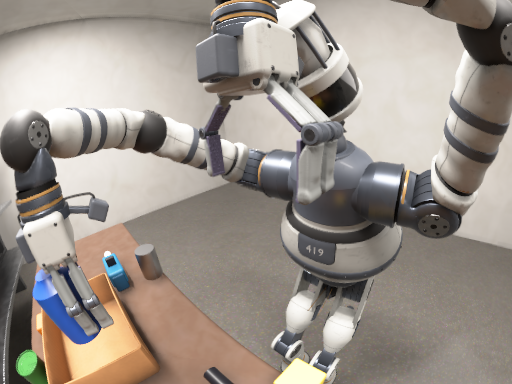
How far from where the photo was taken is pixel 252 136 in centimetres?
335.5

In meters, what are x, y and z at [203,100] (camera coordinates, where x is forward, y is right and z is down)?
(3.305, -0.864, -1.507)

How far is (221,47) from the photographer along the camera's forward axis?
0.448 ft

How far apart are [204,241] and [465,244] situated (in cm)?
282.0

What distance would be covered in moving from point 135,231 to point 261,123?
232.6 centimetres

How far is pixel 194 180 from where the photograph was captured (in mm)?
3498

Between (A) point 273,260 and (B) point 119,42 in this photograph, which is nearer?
(A) point 273,260

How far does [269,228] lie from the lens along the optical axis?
2.354 m

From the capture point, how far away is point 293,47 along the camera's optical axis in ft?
0.516

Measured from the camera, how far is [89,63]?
1.862 m

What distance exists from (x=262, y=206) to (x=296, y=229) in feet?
8.077

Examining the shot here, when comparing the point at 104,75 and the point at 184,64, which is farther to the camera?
the point at 184,64

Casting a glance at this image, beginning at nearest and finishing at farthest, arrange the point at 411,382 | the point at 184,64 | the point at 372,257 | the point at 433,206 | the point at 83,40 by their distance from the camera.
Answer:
1. the point at 433,206
2. the point at 372,257
3. the point at 411,382
4. the point at 83,40
5. the point at 184,64

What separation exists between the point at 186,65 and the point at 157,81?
0.576 metres

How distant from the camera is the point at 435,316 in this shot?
932 mm

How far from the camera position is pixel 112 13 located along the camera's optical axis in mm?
1744

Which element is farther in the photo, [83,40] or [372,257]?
[83,40]

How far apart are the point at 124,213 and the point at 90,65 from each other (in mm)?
2100

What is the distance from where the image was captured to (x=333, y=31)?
1.947m

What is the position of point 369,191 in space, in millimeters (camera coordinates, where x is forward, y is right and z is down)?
(328, 188, -1)

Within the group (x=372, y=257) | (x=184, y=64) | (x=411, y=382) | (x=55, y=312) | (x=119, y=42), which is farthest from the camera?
(x=184, y=64)

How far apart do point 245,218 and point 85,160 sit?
7.258 feet

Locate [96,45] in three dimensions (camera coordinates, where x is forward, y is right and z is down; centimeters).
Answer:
(184.0, -208.0, -191.1)
